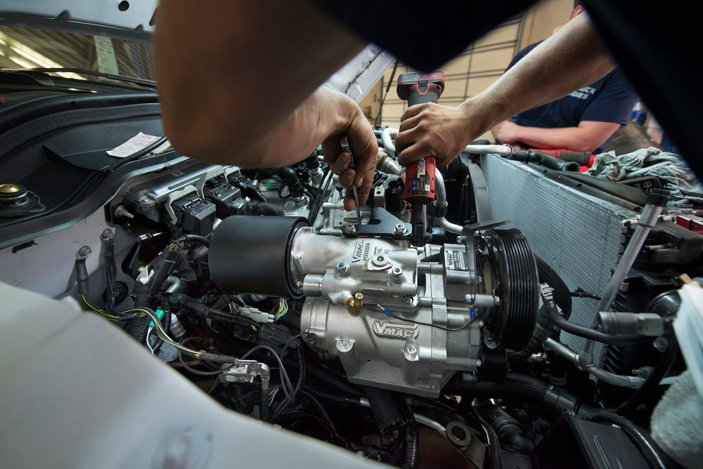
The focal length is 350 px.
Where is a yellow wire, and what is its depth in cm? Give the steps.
Location: (164, 332)
Edge pixels: (132, 308), (199, 357)
Apparent size = √((199 - 132)² + (357 - 308)²) = 83 px
True size ≈ 11.7 cm
Distance from the camera = focal length × true size / apparent size = 350 × 11.7 / 83 = 49.3 cm
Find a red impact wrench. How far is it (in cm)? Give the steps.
Location: (427, 164)
Edge pixels: (420, 244), (421, 73)
Apparent size = √((421 - 420)² + (244 - 73)²) = 171 px
True size ≈ 27.5 cm
Distance from the camera = focal length × true size / apparent size = 350 × 27.5 / 171 = 56.3 cm
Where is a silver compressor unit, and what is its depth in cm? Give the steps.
Location: (389, 298)
Edge pixels: (209, 258), (532, 326)
Apparent size = √((532 - 209)² + (326 - 258)²) = 330 px
True size ≈ 45.2 cm
Distance from the camera = focal length × true size / apparent size = 350 × 45.2 / 330 = 47.9 cm
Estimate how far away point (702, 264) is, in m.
0.421
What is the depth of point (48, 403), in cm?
24.4
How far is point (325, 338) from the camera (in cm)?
49.4
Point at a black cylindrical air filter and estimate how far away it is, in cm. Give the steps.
Location: (254, 255)
Edge pixels: (208, 260), (289, 250)
Apparent size = √((289 - 208)² + (260 - 250)²) = 82 px
True size ≈ 11.3 cm
Distance from the camera = focal length × true size / apparent size = 350 × 11.3 / 82 = 48.2 cm
